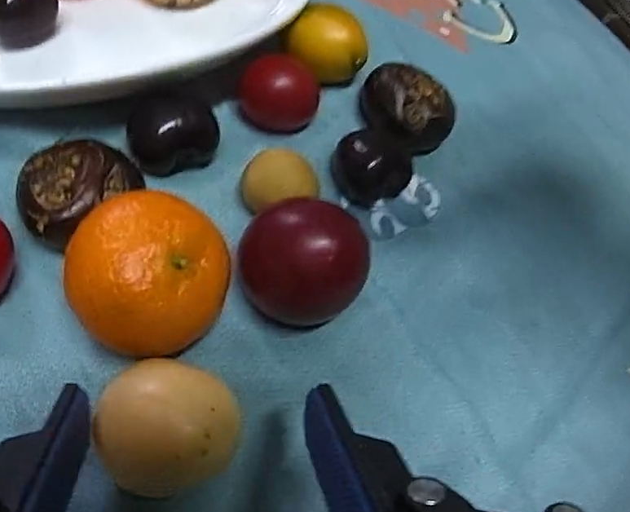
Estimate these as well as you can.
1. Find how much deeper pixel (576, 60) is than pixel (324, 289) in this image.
The gap is 8.1 inches.
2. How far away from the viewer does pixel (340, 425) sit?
I'd estimate 4.0 inches.
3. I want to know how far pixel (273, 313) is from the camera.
Looks like 5.7 inches.
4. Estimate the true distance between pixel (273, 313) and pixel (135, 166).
I get 2.6 inches.
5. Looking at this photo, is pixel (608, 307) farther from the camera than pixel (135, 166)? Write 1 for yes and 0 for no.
1
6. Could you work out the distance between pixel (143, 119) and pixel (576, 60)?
Just about 13.7 inches.
